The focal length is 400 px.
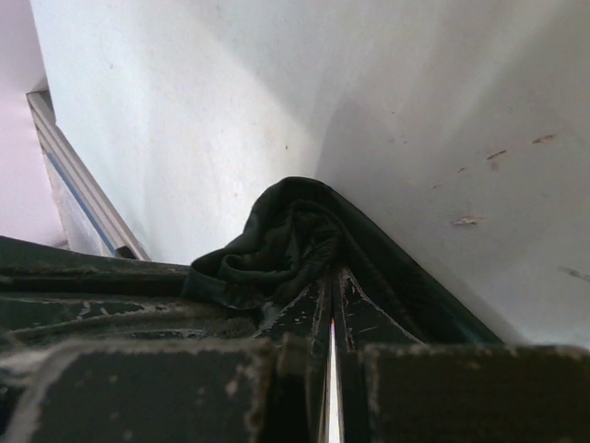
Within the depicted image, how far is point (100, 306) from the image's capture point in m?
0.089

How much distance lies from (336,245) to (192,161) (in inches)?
4.56

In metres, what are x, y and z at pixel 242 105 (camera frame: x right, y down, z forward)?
(-0.021, -0.047, 0.163)

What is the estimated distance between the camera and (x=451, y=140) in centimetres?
9.9

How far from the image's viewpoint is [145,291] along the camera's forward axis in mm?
99

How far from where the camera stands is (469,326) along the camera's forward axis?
11.1 centimetres

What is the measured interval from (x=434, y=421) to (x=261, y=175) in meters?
0.150

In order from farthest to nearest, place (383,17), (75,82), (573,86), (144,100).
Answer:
1. (75,82)
2. (144,100)
3. (383,17)
4. (573,86)

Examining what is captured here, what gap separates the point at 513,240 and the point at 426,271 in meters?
0.031

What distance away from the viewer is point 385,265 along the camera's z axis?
0.416 feet

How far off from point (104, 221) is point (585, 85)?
419 mm

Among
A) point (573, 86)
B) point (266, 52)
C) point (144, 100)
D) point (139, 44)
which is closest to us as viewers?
point (573, 86)

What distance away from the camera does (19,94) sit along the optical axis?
452 mm

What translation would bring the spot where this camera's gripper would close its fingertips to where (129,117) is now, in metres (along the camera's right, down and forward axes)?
(-0.118, -0.084, 0.114)

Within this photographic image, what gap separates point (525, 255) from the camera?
0.310 feet

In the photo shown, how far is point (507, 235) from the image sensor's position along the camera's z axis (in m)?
0.096

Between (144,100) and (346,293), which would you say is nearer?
(346,293)

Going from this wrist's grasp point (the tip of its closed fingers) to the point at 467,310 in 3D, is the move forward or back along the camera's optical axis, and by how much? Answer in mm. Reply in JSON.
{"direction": "back", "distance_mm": 34}

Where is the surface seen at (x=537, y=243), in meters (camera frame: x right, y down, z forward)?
(0.059, 0.005, 0.091)

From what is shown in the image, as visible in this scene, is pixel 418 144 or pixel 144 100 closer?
pixel 418 144

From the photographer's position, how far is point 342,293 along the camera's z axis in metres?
0.107

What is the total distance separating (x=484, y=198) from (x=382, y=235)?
38 millimetres

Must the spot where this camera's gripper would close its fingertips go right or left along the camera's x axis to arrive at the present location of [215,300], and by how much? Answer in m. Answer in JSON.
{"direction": "left", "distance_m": 0.034}

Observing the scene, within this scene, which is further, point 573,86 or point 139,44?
point 139,44

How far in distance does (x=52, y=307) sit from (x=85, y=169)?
1.193 feet

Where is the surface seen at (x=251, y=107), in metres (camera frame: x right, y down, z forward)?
(-0.017, -0.045, 0.159)

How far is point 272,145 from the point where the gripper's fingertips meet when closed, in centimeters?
5.4
